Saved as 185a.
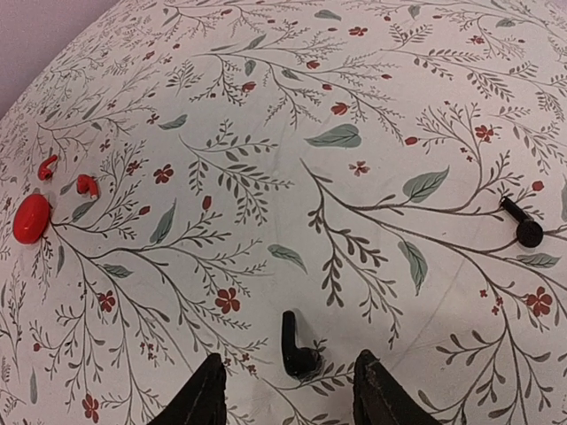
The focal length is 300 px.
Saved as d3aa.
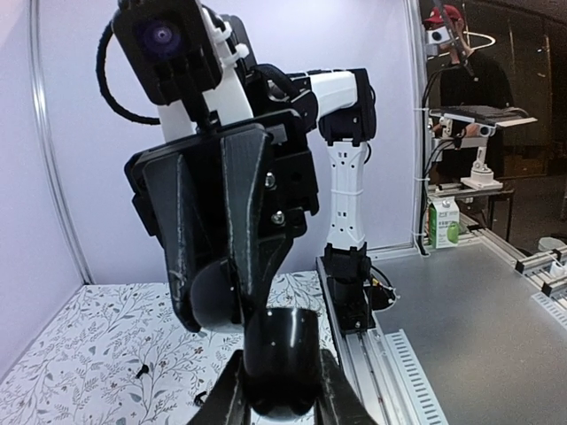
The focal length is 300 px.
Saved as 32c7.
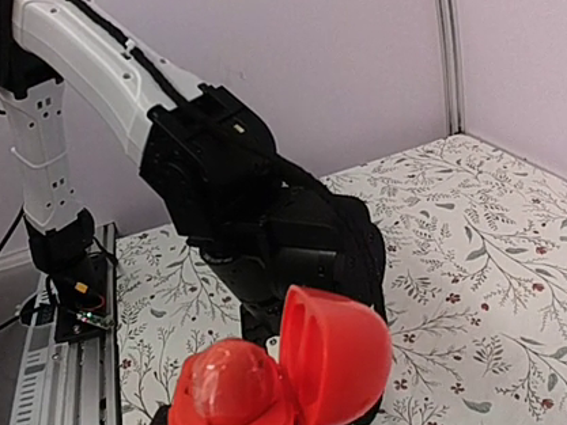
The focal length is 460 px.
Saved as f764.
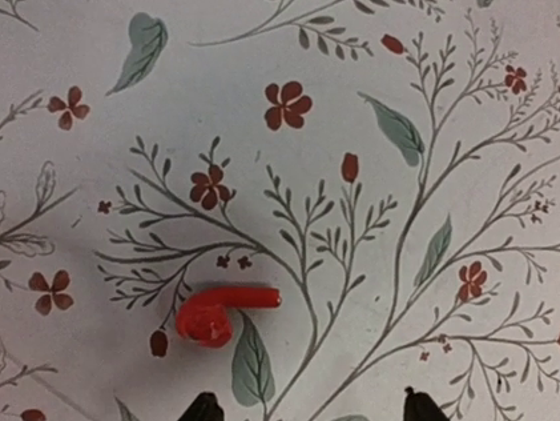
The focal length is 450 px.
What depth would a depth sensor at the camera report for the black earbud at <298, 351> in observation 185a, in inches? 4.9 inches
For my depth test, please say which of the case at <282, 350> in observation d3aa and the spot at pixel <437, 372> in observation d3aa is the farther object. the spot at pixel <437, 372> in observation d3aa
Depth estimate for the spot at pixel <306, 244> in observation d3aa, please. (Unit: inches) 31.9 inches
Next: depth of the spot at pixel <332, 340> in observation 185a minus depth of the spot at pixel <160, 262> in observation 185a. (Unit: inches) -1.6 inches
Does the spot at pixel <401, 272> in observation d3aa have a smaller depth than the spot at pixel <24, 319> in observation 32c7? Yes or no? no
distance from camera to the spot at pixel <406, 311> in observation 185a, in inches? 5.0 inches
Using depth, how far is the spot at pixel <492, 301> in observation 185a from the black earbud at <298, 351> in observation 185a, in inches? 3.8 inches
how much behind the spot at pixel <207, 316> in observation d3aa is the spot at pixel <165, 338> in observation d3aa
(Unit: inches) 18.8 inches
